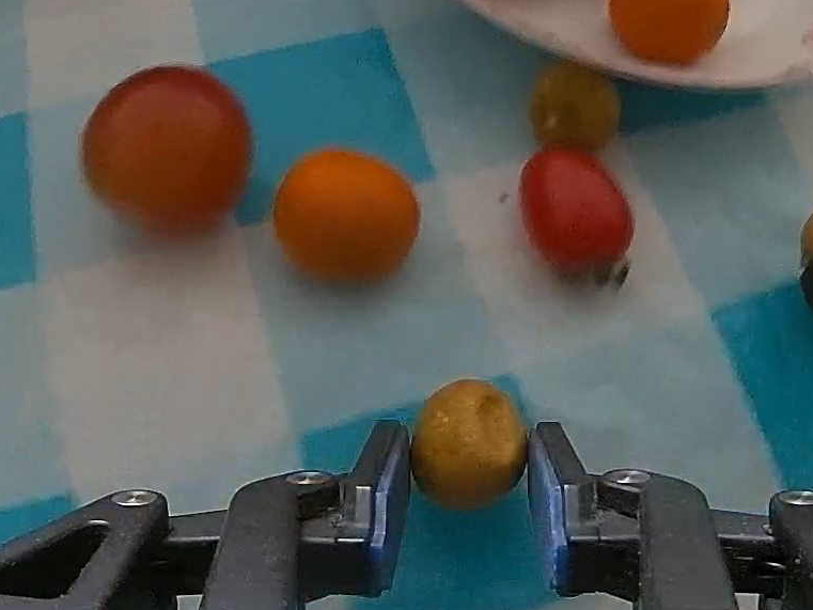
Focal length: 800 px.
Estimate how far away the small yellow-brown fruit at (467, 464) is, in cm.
15.3
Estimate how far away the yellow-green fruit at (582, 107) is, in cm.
22.0
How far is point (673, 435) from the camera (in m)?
0.195
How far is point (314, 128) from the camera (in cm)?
22.2
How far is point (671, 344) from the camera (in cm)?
20.6
